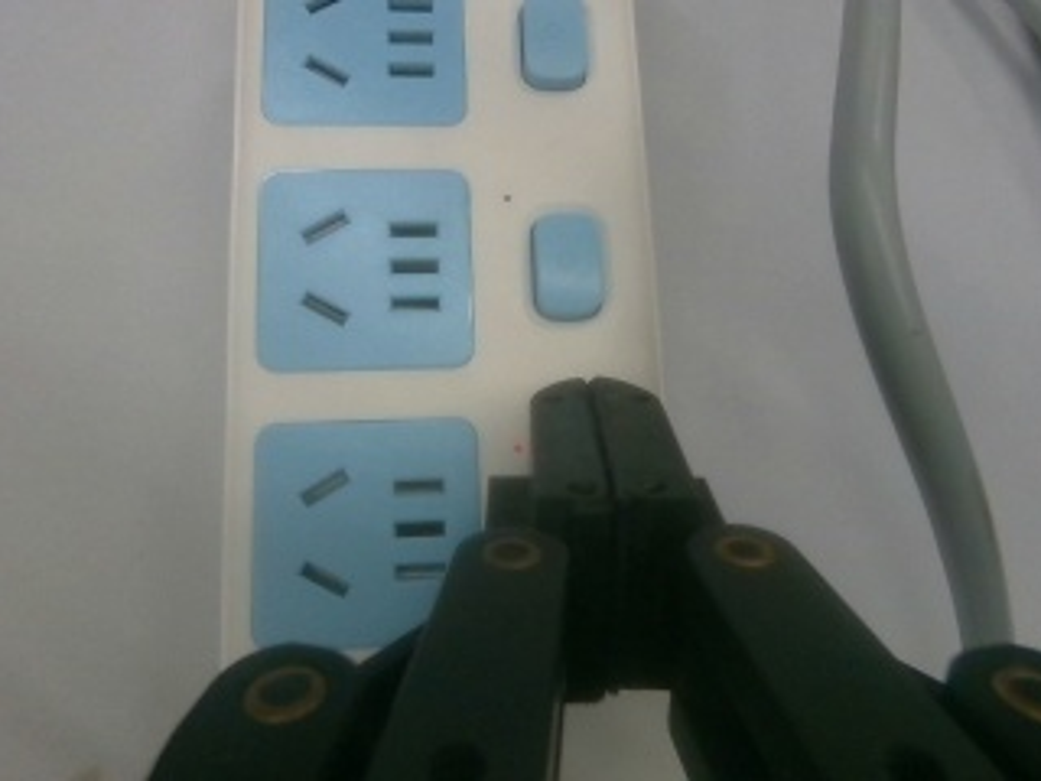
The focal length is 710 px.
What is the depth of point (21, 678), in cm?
12.4
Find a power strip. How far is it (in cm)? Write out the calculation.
Position in the image: (444, 268)
Edge pixels: (232, 330), (655, 330)
Apparent size = 655 - 232 = 423 px
Actual size ~ 6.8 cm
Depth = focal length * actual size / apparent size = 710 * 6.8 / 423 = 11.4 cm
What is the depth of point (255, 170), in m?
0.116
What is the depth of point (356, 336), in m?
0.112
